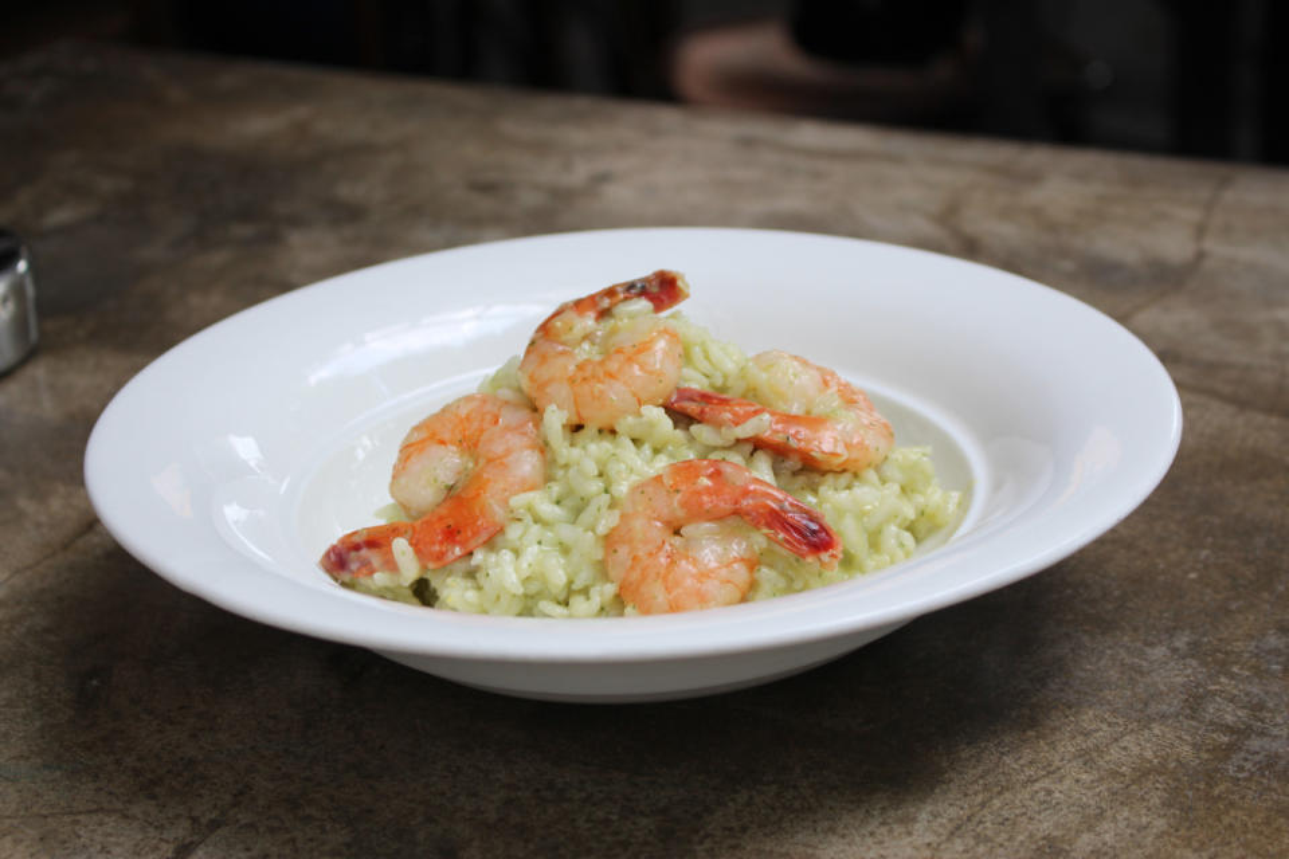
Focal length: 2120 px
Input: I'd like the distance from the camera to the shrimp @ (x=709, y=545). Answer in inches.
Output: 18.8 inches.
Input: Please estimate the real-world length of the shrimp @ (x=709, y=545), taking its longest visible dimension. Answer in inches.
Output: It's about 2.0 inches long.
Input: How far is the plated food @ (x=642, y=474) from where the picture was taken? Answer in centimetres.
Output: The camera is 50.0 centimetres from the plated food @ (x=642, y=474).
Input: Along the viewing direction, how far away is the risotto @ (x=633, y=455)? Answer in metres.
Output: I'd estimate 0.504 metres.
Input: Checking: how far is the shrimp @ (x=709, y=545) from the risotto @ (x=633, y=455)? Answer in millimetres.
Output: Close to 37 millimetres.
